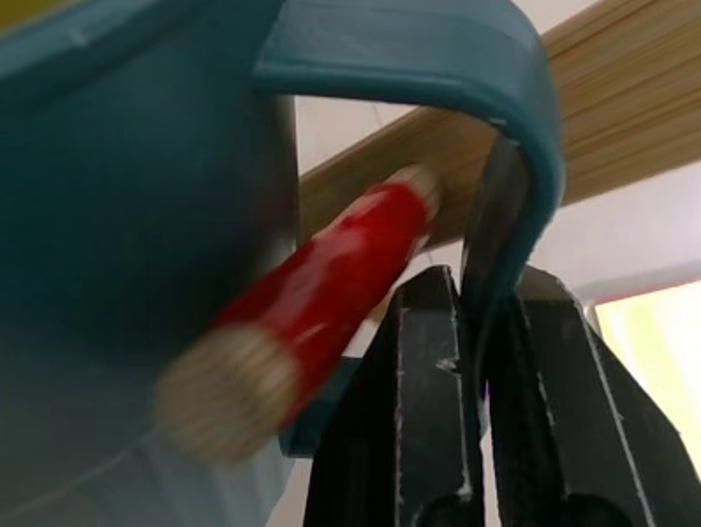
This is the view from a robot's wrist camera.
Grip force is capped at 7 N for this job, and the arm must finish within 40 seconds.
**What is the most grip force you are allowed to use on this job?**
The most grip force I may use is 7 N.

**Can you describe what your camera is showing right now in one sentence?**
Black gripper jaws are closed around the curved handle of a teal container, with a red cylinder with pale ends beside it and a wooden beam behind.

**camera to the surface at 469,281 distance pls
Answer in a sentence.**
Measured from the camera, the surface at 469,281 is 81mm away.

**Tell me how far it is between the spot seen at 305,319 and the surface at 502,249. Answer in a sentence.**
The estimated distance from the surface at 502,249 to the spot seen at 305,319 is 21mm.

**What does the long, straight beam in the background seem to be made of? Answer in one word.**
Wood

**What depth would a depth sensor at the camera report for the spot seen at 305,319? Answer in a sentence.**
From where the picture was taken, the spot seen at 305,319 is about 69mm away.

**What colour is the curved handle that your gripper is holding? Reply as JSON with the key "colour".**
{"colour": "teal"}

